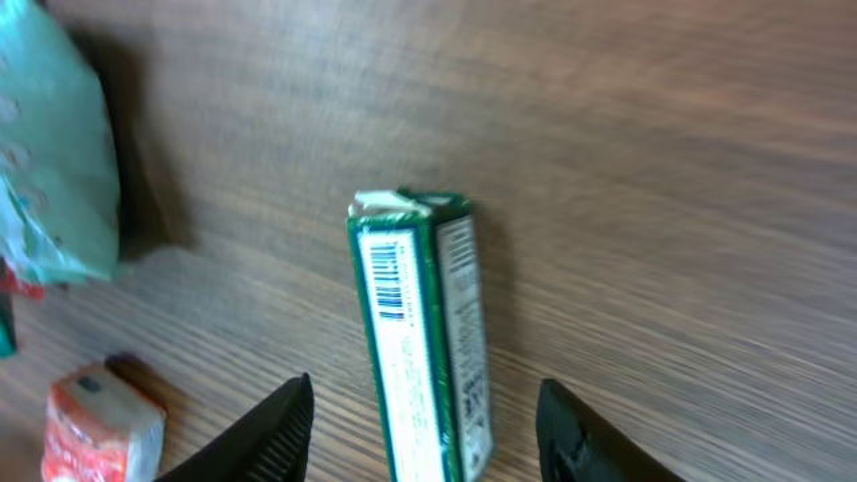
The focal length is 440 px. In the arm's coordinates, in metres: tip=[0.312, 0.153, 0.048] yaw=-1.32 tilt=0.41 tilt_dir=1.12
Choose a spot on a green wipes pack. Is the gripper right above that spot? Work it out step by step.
Green wipes pack: pixel (409, 228)
Spot straight below the gripper: (465, 334)
Offset right in the picture ≈ -0.014 m
Offset up in the picture ≈ 0.034 m
Picture right, in the arm's axes = (cos(yaw), sin(yaw)) = (cos(-1.32), sin(-1.32)) = (0.248, -0.969)
Picture up, in the arm's axes = (-sin(yaw), cos(yaw)) = (0.969, 0.248)
Move = offset right · picture right + offset up · picture up = -0.014 · (0.248, -0.969) + 0.034 · (0.969, 0.248) = (0.029, 0.022) m
Goal = tip + move = (0.312, 0.153) + (0.029, 0.022) = (0.341, 0.175) m
Distance to move = √(0.029² + 0.022²) = 0.036 m
Lined up (within 0.02 m)? 0.036 ≥ 0.02, so no
